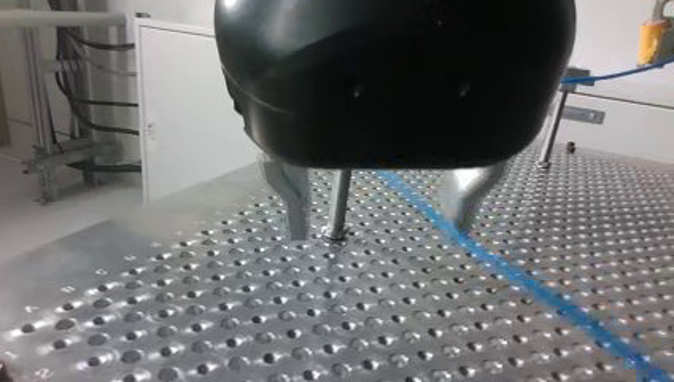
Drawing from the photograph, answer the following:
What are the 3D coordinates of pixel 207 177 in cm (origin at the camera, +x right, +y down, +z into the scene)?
(-44.6, -9.4, 159.4)

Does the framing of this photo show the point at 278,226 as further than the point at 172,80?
No

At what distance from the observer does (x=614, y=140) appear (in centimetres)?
106.3

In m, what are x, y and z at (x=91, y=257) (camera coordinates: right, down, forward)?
(-0.143, 0.029, 0.275)

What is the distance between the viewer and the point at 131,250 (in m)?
0.286

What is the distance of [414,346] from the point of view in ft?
0.772

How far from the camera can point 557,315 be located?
275mm

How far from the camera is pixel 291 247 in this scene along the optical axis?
0.314 metres

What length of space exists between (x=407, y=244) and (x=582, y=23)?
1.180m

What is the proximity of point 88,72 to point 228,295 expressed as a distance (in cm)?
192.7

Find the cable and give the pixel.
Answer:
(509, 276)

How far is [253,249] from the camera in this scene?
305 millimetres

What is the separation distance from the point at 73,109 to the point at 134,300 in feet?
6.289

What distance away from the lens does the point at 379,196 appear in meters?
0.416

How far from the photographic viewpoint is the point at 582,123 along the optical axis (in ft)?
3.538

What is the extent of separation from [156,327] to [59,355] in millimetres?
40

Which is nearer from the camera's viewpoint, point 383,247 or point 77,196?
point 383,247

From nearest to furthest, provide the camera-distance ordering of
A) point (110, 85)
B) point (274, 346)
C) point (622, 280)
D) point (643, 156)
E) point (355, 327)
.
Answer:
point (274, 346)
point (355, 327)
point (622, 280)
point (643, 156)
point (110, 85)

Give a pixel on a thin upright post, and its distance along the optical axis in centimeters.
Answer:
(340, 204), 32.3 centimeters
